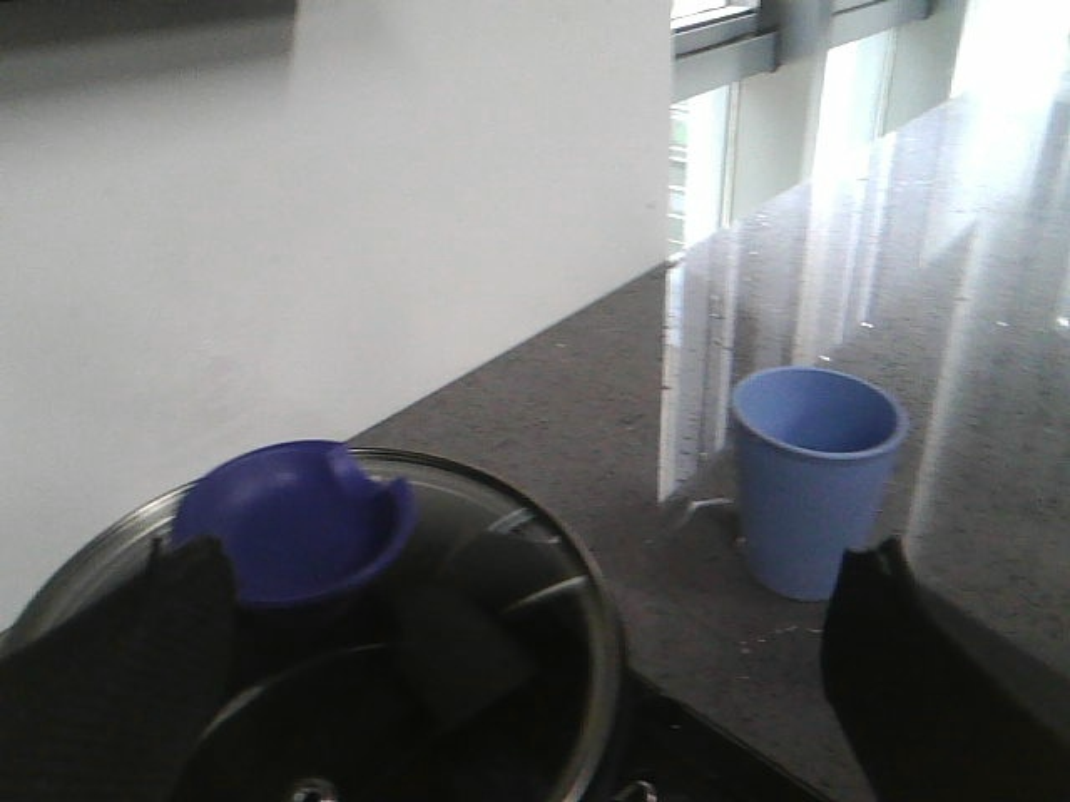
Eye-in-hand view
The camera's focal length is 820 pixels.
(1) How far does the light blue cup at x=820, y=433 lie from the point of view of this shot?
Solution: 17.4 inches.
